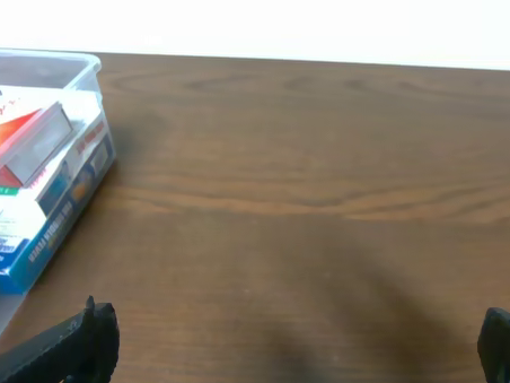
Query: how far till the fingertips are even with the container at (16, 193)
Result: Something like 6.3 in.
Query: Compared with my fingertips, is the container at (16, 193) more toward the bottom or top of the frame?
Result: The container at (16, 193) is closer to the top edge than the fingertips.
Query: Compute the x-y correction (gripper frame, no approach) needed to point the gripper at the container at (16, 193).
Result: Move 7.8 in to the left and 1.1 in down.
